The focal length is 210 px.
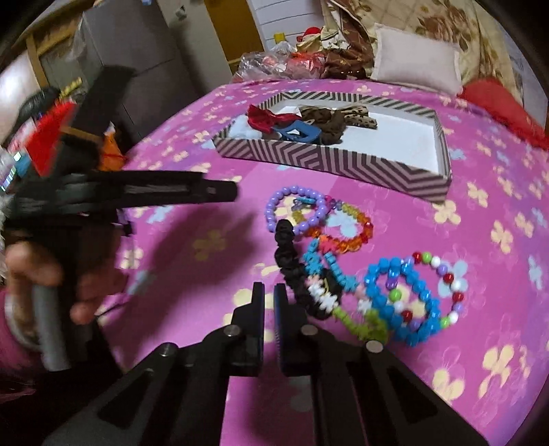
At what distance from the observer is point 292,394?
0.11 metres

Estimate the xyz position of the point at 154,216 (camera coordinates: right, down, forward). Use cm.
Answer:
(-16.2, -2.7, 27.9)

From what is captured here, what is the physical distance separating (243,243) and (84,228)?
143 mm

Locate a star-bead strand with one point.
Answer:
(329, 271)

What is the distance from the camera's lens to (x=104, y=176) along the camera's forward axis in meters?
0.08

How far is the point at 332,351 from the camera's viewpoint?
0.07 m

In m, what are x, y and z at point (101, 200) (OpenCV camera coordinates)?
(-0.080, -0.017, 0.079)

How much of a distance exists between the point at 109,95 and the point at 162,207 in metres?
0.22

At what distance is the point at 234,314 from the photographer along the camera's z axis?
98mm

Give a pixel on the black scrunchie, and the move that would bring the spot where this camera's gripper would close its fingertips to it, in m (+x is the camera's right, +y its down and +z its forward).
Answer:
(290,271), offset (0.017, -0.010, 0.021)

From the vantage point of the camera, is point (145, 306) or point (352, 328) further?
point (145, 306)

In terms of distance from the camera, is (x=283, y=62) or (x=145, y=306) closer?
(x=145, y=306)

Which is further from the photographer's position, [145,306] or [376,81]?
[376,81]

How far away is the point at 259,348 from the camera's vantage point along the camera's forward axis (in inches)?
3.04

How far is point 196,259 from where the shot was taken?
20.5 centimetres

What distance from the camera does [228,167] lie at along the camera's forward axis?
30.5 cm

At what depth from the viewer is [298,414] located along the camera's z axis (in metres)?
0.10

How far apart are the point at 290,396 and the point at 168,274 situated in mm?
164

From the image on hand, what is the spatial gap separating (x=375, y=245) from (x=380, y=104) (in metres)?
0.31
